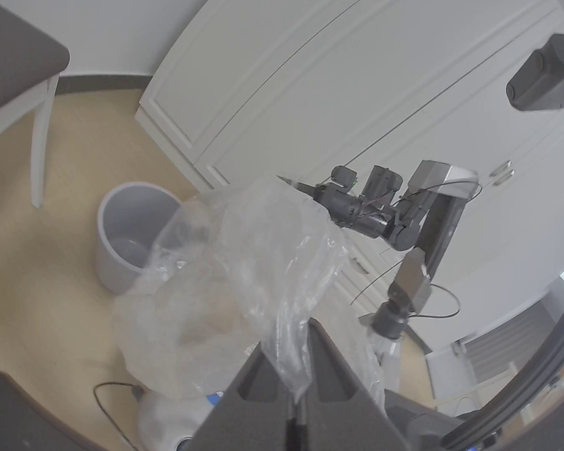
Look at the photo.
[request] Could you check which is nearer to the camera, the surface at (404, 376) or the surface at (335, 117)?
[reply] the surface at (335, 117)
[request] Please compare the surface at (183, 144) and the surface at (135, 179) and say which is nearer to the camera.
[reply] the surface at (135, 179)
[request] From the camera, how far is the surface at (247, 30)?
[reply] about 0.551 metres
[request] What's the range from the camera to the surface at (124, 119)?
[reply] about 0.766 metres
